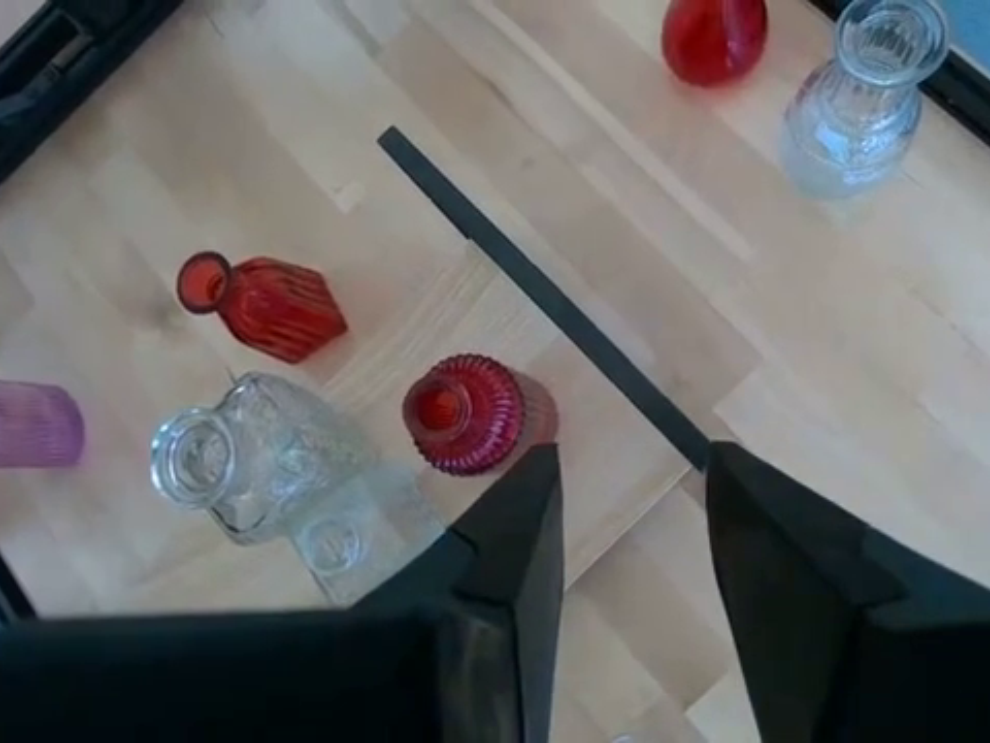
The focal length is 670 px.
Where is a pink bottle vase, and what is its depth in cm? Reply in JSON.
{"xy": [7, 424], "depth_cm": 46.7}
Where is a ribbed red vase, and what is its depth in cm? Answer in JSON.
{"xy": [477, 409], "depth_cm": 29.5}
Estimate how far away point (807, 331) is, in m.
0.43
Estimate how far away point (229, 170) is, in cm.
52.2
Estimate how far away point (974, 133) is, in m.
0.42
